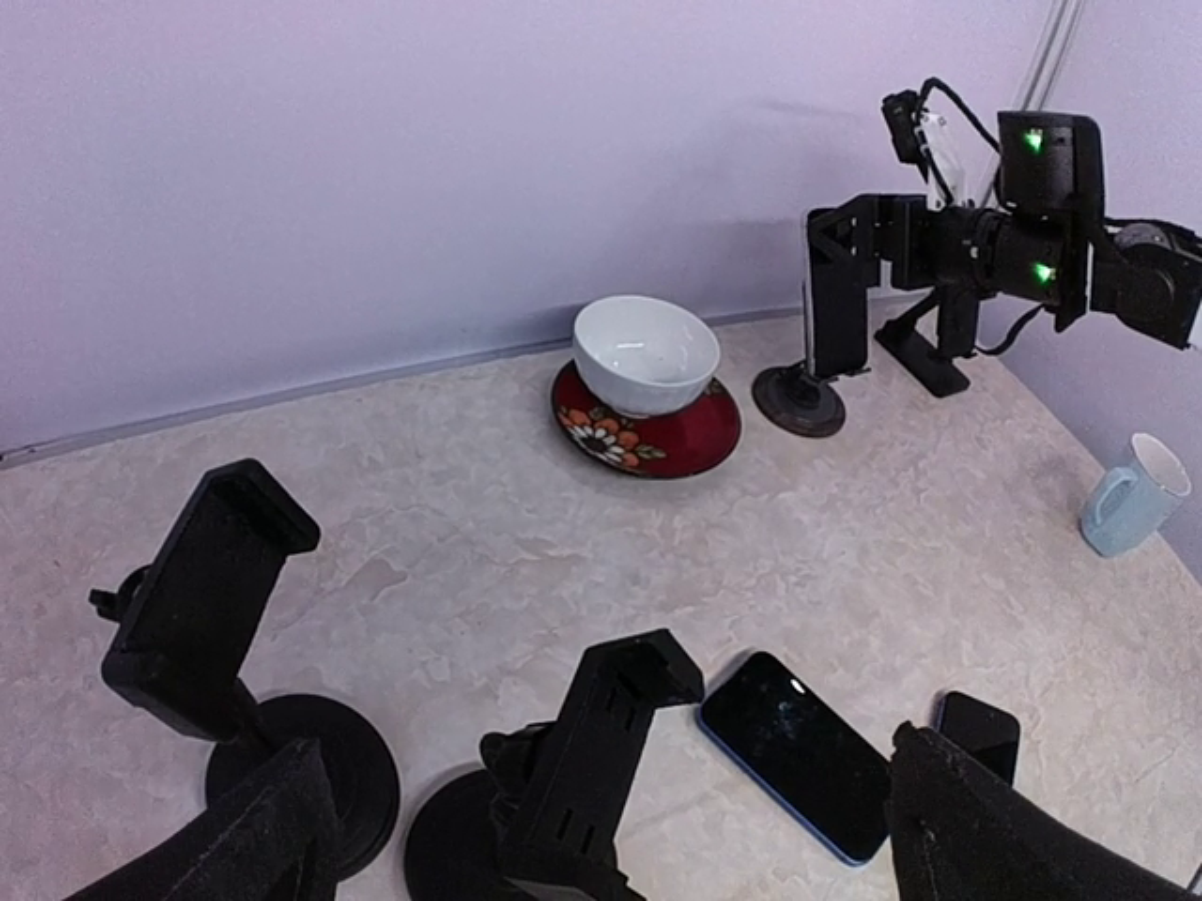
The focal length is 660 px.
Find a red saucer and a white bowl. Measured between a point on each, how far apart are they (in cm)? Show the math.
Red saucer: at (686, 442), depth ≈ 54.2 cm
White bowl: at (648, 357), depth ≈ 56.6 cm
Gap across the image ≈ 7.8 cm
Depth gap = 56.6 - 54.2 = 2.4 cm
Distance = √(gap across the image² + depth gap²) = √(7.8² + 2.4²) = 8.2 cm
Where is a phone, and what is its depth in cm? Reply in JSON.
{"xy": [765, 717], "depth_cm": 38.0}
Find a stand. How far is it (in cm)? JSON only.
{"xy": [523, 826], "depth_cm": 13.2}
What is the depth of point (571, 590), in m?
0.435
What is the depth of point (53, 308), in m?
0.383
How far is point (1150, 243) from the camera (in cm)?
28.2
